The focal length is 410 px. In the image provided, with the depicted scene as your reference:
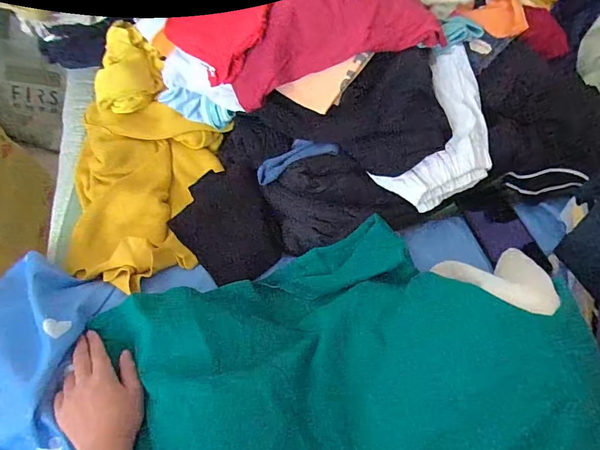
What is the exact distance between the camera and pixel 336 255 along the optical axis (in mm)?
591

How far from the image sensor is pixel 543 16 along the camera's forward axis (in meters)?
0.855

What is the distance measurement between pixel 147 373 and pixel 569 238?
0.561m

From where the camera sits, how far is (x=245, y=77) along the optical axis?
0.597 metres

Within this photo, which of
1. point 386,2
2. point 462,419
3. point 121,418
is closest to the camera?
point 462,419

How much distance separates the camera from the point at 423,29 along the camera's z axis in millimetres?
552

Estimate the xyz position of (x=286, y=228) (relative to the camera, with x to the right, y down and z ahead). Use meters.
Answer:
(-0.020, 0.006, 0.626)

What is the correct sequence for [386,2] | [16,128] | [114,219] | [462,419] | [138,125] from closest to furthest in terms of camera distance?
[462,419], [386,2], [114,219], [138,125], [16,128]

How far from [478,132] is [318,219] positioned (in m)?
0.257

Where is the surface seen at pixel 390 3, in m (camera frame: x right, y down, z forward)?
(0.123, -0.300, 0.555)

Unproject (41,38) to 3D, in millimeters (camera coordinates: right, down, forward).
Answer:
(-501, -362, 795)

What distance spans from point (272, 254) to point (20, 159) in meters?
0.778

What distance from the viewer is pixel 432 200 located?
59.0 centimetres

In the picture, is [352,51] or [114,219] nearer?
[352,51]

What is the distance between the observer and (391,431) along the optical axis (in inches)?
16.30

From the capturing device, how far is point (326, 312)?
0.527 m

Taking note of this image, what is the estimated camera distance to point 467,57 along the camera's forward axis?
0.583m

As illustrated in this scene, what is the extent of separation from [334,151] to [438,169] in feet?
0.481

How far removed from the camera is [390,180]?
573 millimetres

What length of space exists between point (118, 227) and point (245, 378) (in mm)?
360

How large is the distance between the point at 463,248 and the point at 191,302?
410 millimetres

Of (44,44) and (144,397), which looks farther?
(44,44)
